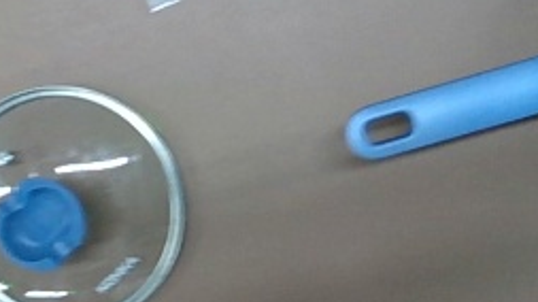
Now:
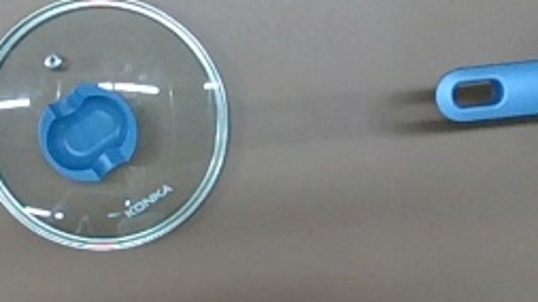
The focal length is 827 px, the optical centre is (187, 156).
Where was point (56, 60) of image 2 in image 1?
[6, 157]
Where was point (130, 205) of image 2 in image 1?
[101, 280]
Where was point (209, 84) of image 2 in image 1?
[153, 152]
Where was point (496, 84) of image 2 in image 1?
[406, 115]
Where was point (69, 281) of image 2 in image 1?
out of view
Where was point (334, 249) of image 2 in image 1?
[308, 291]
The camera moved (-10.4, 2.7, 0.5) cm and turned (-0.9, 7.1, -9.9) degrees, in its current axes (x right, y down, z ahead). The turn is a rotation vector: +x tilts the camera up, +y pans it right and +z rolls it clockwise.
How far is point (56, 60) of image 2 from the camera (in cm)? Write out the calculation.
In image 1: (6, 157)
Lens distortion: small
With the camera's turn undone = (6, 157) rotated by (0.9, -7.1, 9.9) degrees = (-101, 103)
Disparity in x = -101 - 56 = -157 px
Pixels from centre = -101 - 187 = -288 px
Depth = (focal length * move right - pixels from centre * move ahead) / disparity = (827 * (-10.4) - (-288) * 0.5) / (-157) = (-8600.8 - (-144)) / (-157) = -8456.8 / (-157) = 53.9 cm
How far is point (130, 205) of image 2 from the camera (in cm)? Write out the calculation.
In image 1: (101, 280)
Lens distortion: small
With the camera's turn undone = (101, 280) rotated by (0.9, -7.1, 9.9) degrees = (-23, 244)
Disparity in x = -23 - 130 = -153 px
Pixels from centre = -23 - 187 = -210 px
Depth = (focal length * move right - pixels from centre * move ahead) / disparity = (827 * (-10.4) - (-210) * 0.5) / (-153) = (-8600.8 - (-105)) / (-153) = -8495.8 / (-153) = 55.5 cm
